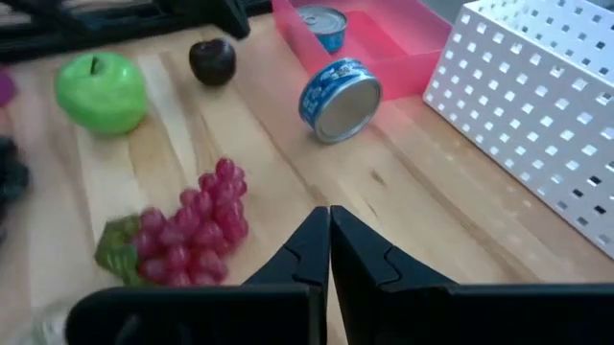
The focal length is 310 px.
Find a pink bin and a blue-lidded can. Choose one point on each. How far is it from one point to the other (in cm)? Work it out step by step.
Pink bin: at (397, 34), depth ≈ 49.6 cm
Blue-lidded can: at (340, 99), depth ≈ 29.4 cm
Difference in the image plane ≈ 18.9 cm
Depth difference = 49.6 - 29.4 = 20.2 cm
Total distance = √(difference in the image plane² + depth difference²) = √(18.9² + 20.2²) = 27.7 cm
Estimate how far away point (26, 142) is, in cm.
32.3
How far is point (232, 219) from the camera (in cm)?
23.0
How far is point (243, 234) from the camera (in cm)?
23.9
